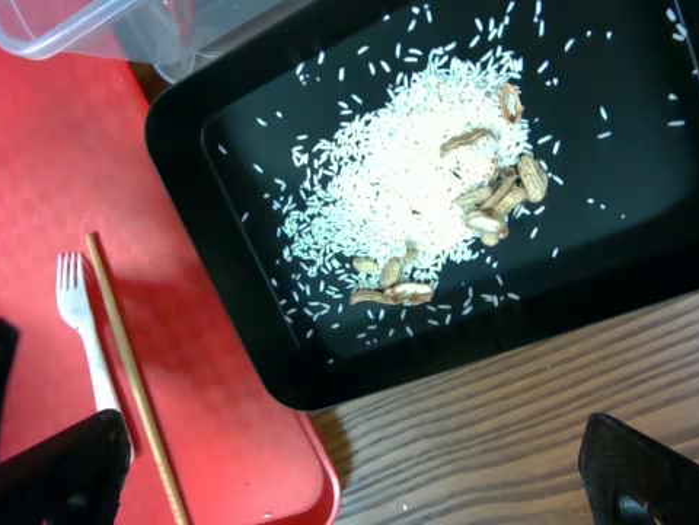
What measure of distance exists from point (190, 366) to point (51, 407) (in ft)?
0.424

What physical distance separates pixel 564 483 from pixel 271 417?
18.7 centimetres

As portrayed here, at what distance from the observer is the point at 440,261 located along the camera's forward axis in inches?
10.38

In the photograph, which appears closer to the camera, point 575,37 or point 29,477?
point 29,477

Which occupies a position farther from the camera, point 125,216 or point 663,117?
point 125,216

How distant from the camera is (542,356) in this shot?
268 mm

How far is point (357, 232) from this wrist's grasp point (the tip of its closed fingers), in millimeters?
183

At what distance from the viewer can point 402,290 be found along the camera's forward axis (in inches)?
10.69

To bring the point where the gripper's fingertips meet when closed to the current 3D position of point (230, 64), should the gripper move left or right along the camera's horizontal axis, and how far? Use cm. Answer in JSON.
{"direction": "left", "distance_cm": 6.0}

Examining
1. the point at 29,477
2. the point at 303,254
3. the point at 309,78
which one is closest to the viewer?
the point at 29,477

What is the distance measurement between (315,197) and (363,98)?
0.060m

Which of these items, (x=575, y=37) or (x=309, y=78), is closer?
(x=575, y=37)

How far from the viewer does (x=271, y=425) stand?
0.316 m

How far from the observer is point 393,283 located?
0.272 meters

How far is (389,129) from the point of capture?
0.828 feet

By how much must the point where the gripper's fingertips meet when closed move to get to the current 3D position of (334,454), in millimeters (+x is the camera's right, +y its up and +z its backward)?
(-11, -93, -219)

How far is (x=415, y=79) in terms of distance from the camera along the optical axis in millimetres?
244

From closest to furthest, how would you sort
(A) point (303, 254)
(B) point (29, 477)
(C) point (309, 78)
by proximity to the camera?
(B) point (29, 477) → (C) point (309, 78) → (A) point (303, 254)

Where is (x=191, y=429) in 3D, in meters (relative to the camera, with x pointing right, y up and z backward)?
(-0.111, -0.117, -0.331)

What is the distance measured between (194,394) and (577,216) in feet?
0.866

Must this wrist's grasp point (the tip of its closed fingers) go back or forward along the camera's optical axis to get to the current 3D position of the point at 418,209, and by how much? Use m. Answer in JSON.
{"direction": "forward", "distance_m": 0.163}

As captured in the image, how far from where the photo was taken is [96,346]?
1.069 ft

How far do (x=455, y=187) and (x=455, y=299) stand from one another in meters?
0.064

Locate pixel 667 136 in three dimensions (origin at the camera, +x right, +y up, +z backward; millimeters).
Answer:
(155, 62, -227)

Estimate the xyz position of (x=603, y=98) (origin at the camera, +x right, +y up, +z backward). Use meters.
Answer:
(0.125, 0.080, -0.229)

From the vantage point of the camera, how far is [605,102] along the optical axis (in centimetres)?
22.9

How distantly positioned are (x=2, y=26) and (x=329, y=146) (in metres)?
0.150
